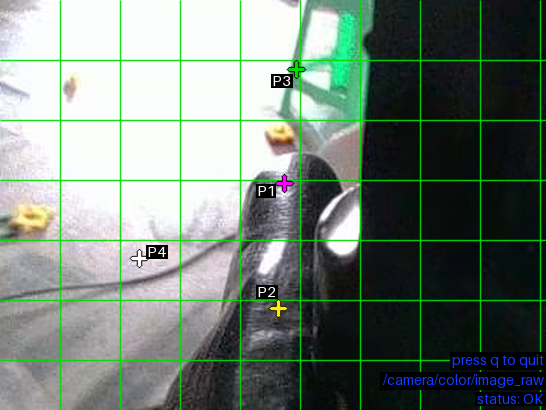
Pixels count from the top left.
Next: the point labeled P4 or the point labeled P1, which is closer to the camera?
the point labeled P1

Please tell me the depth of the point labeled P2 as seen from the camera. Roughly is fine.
65 mm

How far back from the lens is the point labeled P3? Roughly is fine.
1663 mm

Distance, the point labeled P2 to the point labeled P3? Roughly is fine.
1642 mm

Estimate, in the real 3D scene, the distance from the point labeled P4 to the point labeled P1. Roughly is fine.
1195 mm

